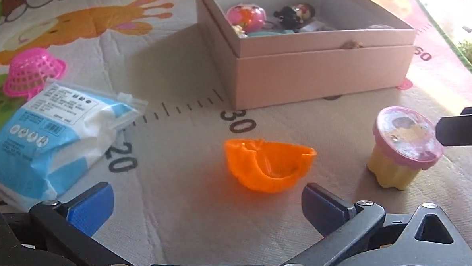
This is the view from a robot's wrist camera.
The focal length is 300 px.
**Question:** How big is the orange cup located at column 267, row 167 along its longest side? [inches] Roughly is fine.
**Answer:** 2

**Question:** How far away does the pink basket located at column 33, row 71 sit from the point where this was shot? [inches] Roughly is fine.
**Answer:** 11

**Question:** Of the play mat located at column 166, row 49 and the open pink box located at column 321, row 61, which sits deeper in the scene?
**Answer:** play mat

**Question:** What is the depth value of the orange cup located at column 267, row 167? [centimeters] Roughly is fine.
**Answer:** 19

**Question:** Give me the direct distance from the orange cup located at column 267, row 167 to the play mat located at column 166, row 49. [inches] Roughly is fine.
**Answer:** 9

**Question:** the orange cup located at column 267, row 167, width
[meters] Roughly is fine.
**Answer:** 0.03

